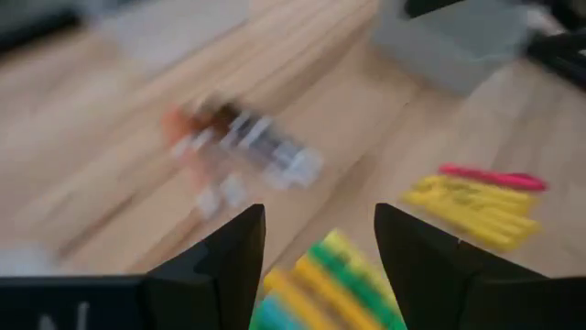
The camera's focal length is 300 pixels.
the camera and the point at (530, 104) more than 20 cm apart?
Yep
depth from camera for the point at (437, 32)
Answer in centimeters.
The point at (437, 32) sits about 50.2 cm away.
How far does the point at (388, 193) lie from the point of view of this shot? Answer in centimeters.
The point at (388, 193) sits about 33.9 cm away.
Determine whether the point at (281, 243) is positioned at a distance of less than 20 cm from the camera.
Nope
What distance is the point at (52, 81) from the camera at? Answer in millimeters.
Roughly 337 mm.
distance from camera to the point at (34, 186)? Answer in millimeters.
278 mm, roughly.
